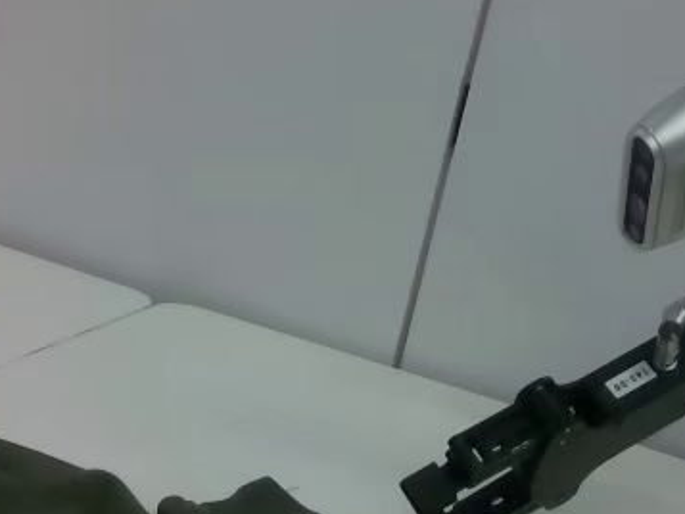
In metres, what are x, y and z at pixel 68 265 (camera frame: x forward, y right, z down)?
(0.910, -0.215, 0.007)

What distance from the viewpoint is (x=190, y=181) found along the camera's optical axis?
87.1 centimetres

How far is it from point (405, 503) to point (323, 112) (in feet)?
1.074

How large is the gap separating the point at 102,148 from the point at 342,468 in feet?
1.210

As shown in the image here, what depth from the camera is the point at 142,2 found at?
33.81 inches

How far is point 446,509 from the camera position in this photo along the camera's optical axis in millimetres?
537

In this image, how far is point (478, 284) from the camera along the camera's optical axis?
824 millimetres

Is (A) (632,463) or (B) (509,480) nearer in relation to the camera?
(B) (509,480)

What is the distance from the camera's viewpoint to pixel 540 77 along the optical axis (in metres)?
0.789

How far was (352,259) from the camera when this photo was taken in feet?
2.774

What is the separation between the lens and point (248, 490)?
56.1 centimetres

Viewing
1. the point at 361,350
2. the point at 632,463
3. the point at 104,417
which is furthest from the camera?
the point at 361,350

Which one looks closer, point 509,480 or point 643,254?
point 509,480

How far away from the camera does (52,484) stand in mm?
521

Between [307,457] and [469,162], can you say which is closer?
[307,457]

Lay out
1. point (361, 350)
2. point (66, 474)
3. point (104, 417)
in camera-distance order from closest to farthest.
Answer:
point (66, 474) → point (104, 417) → point (361, 350)

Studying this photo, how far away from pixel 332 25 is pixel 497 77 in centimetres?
12.0

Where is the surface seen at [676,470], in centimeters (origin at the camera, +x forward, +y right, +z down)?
(75.3, 21.3, 13.7)

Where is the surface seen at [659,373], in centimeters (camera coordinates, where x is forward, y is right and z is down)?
(53.8, 14.4, 5.3)

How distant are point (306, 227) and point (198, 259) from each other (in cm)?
9.0

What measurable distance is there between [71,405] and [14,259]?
274 millimetres

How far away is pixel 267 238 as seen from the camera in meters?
0.861

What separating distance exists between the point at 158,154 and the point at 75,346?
202mm
